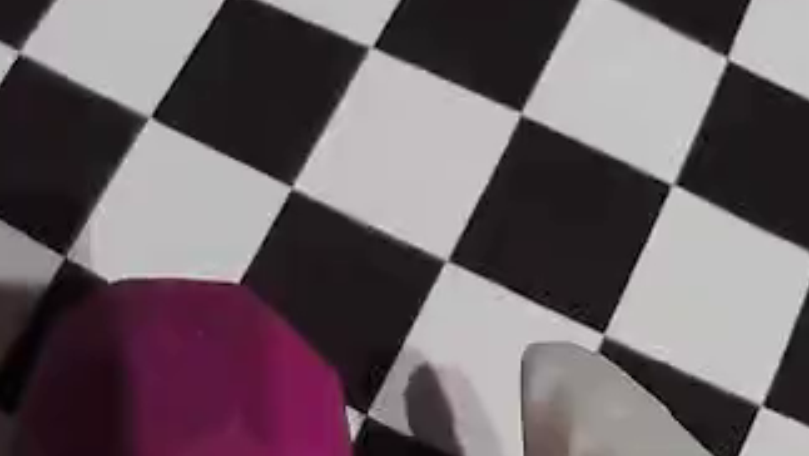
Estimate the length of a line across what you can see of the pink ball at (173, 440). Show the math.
Actual size ≈ 3.3 cm
Edges: (16, 440), (349, 440)
Size in the image = 349 − 16 = 333 px
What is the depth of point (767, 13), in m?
0.175
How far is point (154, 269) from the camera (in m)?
0.159
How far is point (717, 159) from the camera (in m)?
0.165
